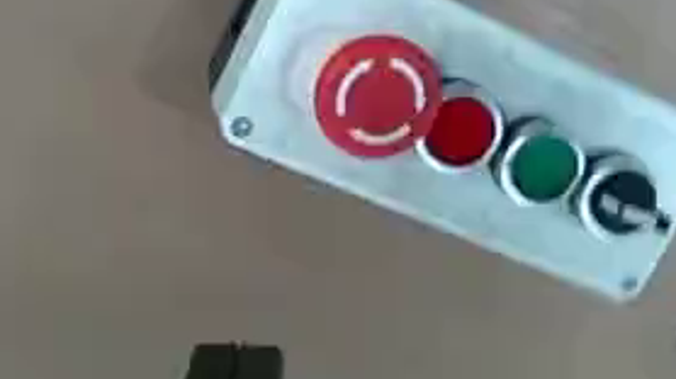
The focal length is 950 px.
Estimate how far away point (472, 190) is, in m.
0.31
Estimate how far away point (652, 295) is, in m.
0.42
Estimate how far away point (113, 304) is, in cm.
38.4
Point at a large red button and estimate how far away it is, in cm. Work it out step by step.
Pixel: (375, 91)
Endpoints: (314, 95), (438, 95)
Size in the image = 438 - 314 = 124 px
Actual size ≈ 3.8 cm
Distance = focal length · actual size / size in the image = 950 · 3.8 / 124 = 29.1 cm
